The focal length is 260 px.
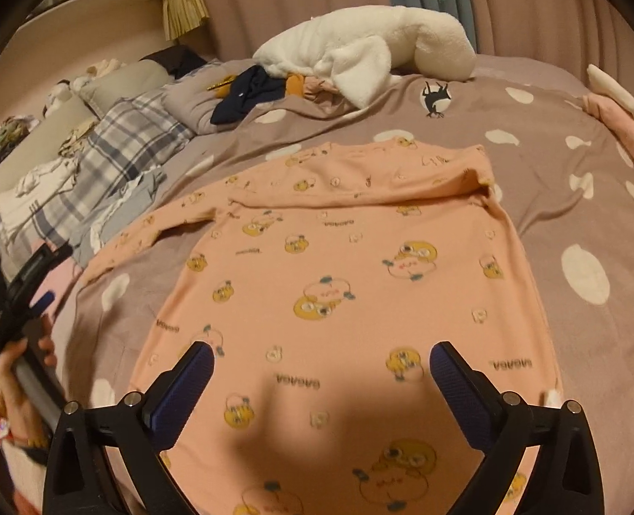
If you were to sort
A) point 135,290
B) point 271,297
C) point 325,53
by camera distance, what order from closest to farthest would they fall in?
point 271,297 < point 135,290 < point 325,53

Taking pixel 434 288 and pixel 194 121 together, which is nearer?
pixel 434 288

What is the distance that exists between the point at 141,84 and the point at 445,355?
49.60 inches

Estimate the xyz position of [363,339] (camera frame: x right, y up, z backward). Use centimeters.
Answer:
(3.0, -5.3, -16.2)

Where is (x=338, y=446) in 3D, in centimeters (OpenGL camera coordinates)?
(1.1, -10.6, -11.8)

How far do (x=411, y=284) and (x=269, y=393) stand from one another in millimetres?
125

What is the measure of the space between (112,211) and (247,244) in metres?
0.47

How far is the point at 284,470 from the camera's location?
11.2cm

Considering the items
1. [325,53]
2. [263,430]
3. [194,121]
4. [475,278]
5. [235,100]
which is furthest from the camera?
[194,121]

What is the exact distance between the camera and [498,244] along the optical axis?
17.8 cm

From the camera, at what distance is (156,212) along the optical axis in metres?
0.39

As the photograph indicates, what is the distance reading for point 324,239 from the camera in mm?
239

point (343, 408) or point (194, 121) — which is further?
point (194, 121)

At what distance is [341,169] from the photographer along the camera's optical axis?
276 millimetres

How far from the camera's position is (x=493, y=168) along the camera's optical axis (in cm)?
26.3

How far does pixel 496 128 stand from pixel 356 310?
0.41 metres

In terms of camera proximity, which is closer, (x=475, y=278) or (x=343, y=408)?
(x=343, y=408)

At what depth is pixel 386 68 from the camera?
15.14 inches

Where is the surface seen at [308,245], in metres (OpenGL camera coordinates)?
(-0.008, 0.011, -0.239)

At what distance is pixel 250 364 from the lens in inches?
6.64

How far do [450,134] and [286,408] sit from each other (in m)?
0.42

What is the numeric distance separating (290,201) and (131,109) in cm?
76.1

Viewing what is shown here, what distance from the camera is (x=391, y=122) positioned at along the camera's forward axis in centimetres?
41.0
